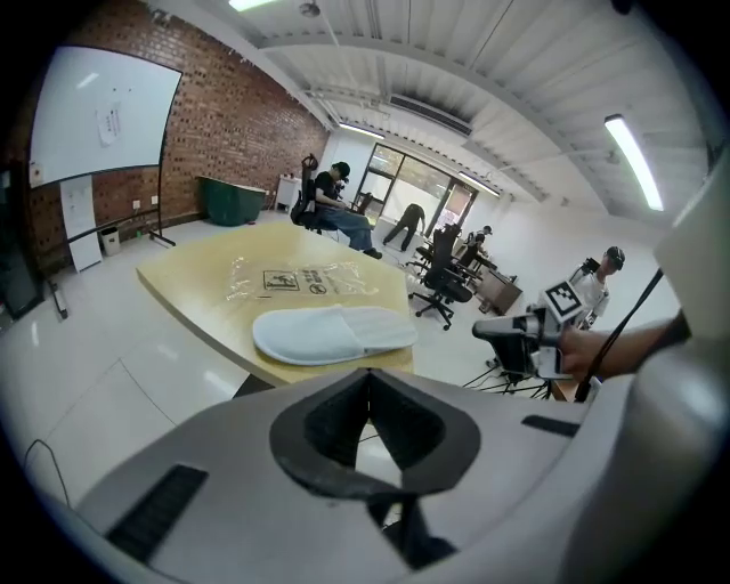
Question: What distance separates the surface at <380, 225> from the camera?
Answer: about 4496 mm

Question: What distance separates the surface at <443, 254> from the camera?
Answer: about 1929 mm

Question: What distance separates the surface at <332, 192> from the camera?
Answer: about 1981 mm

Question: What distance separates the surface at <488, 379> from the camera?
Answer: about 1428 mm

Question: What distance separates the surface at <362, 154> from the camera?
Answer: about 4420 mm

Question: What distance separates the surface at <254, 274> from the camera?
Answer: about 341 mm

